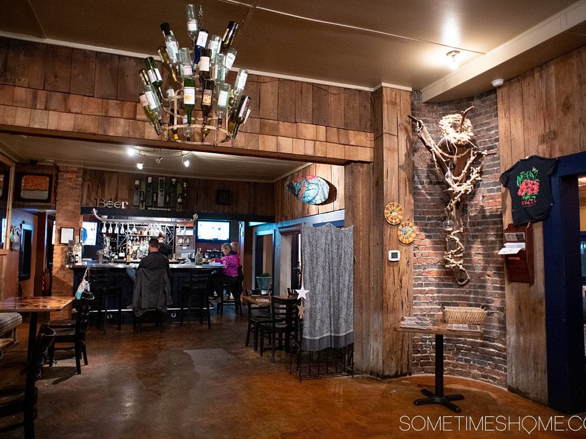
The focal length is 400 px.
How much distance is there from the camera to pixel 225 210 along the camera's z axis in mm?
10387

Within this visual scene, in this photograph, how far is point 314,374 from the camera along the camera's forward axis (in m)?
4.96

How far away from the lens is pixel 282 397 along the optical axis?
164 inches

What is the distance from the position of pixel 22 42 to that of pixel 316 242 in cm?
373

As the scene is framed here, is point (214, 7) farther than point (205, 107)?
Yes

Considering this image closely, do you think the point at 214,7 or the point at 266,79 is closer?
the point at 214,7

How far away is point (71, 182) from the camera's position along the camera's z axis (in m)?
8.93

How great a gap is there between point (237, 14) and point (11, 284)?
8.43 metres

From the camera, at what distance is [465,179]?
16.2ft

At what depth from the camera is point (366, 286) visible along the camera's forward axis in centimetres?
508

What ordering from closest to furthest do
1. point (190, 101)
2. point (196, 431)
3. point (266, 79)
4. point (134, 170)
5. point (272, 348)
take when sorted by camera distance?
point (190, 101), point (196, 431), point (266, 79), point (272, 348), point (134, 170)

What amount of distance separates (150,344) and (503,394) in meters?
4.91

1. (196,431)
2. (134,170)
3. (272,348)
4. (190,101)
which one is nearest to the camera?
(190,101)

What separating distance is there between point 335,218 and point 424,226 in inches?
88.5

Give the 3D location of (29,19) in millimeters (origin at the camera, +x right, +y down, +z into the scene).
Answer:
(-2451, -1862, 3727)

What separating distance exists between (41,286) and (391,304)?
33.0 ft

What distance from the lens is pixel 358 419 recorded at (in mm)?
3649

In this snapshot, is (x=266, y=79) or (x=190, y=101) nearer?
(x=190, y=101)

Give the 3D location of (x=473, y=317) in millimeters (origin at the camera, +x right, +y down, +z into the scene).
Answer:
(1899, 1036, 4259)

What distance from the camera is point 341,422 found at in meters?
3.59

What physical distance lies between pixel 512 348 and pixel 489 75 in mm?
3048

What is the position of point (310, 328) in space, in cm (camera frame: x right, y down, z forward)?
(20, 128, 476)

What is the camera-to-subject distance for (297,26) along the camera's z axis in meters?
3.87
